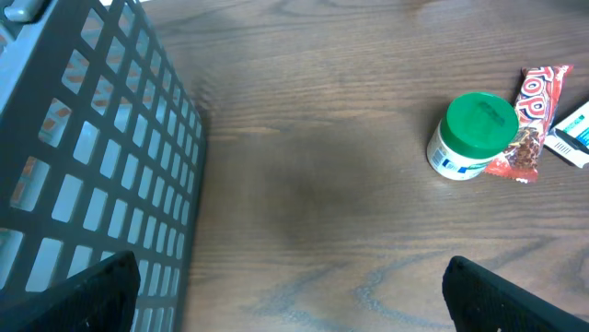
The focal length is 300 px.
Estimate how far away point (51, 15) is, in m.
0.145
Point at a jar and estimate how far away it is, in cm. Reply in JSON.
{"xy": [475, 133], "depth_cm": 28.6}
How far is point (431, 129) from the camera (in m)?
0.385
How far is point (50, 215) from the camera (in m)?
0.155
